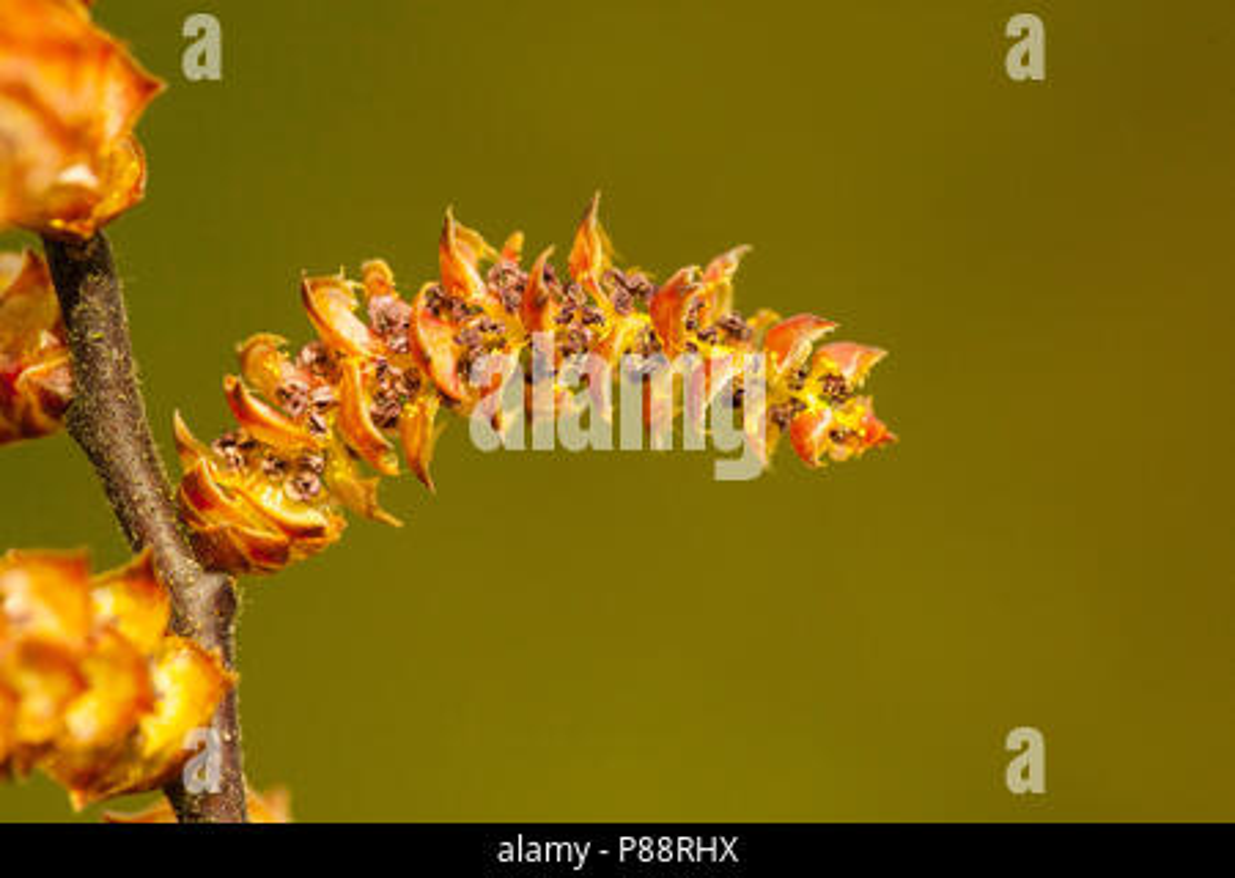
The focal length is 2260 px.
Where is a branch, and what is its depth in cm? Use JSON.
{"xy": [144, 492], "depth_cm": 4.7}
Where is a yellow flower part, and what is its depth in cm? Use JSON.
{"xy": [434, 363], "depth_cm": 4.5}
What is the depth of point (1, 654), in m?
0.041
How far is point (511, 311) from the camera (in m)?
0.046
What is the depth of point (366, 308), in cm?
4.8
